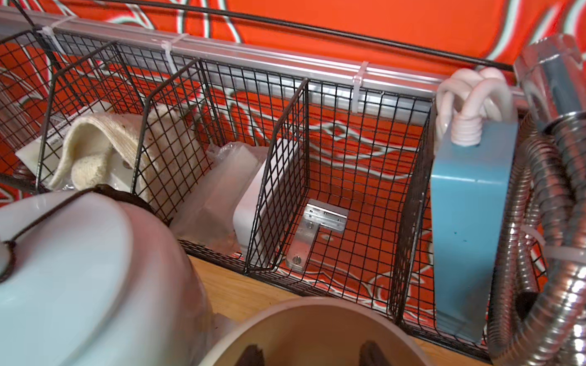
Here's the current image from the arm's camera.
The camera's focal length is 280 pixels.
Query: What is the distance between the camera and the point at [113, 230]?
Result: 13.6 cm
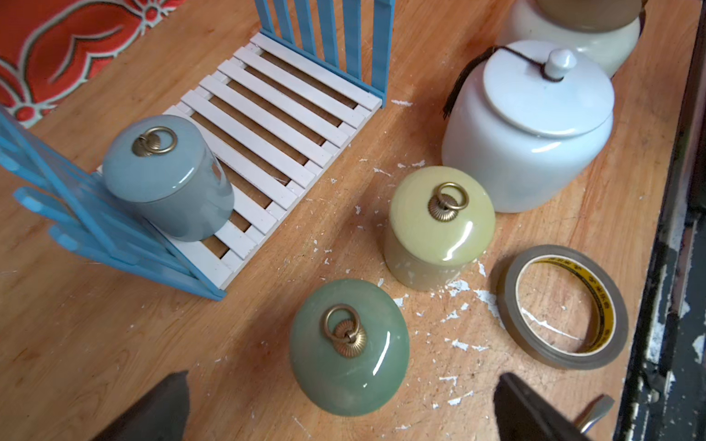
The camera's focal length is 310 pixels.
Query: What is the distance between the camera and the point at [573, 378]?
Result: 27.4 cm
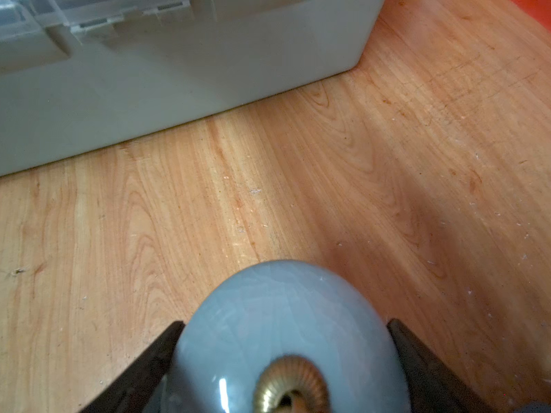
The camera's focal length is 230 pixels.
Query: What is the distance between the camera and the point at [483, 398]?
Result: 15.0 cm
